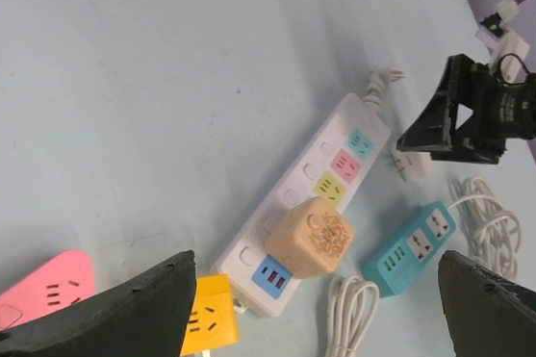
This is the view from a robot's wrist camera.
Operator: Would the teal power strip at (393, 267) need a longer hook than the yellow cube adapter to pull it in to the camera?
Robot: yes
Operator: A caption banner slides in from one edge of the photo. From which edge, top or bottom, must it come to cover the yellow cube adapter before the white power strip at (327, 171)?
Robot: bottom
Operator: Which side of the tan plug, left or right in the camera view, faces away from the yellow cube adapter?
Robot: right
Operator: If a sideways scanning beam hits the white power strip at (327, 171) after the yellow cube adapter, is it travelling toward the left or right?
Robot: right
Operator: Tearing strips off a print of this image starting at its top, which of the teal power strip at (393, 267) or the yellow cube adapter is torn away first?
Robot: the teal power strip
